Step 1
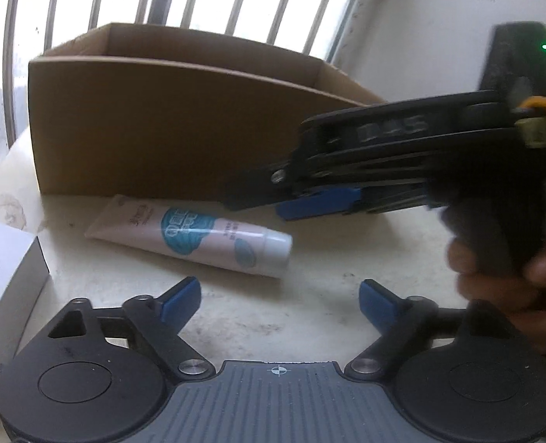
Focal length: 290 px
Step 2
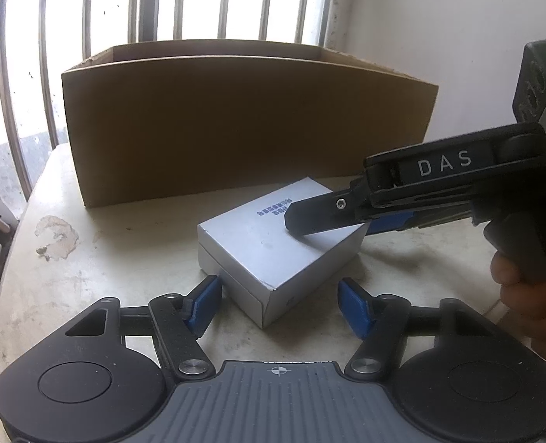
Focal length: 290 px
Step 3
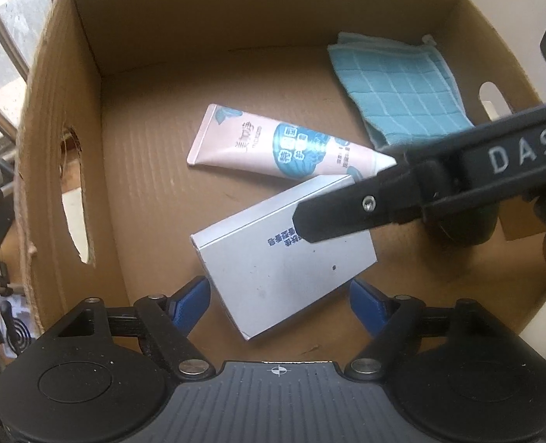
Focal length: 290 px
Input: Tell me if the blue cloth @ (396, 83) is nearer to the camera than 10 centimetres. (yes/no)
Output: no
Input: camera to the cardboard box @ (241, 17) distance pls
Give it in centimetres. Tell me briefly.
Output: Estimated at 20.3 centimetres.
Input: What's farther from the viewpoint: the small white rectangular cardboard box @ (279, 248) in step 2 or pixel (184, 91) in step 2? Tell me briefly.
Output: That would be pixel (184, 91) in step 2.
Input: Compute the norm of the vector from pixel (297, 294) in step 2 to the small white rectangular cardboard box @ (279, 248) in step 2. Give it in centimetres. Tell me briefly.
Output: Somewhere around 2.6 centimetres.
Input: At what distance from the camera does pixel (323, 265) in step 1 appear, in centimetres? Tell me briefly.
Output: It's 21.1 centimetres away.
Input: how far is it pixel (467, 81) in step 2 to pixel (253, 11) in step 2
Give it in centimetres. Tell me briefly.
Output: It's about 59.3 centimetres.
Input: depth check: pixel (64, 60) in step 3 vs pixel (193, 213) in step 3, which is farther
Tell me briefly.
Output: Pixel (193, 213) in step 3 is further away.
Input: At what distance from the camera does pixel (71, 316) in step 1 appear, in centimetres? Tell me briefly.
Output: About 7.9 centimetres from the camera.
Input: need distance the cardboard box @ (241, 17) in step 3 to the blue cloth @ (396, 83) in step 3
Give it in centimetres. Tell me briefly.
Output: Close to 17.6 centimetres.
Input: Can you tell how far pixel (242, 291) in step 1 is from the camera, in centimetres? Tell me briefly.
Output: Approximately 17.4 centimetres.
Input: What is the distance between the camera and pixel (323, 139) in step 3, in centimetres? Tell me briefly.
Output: 21.8 centimetres, roughly.
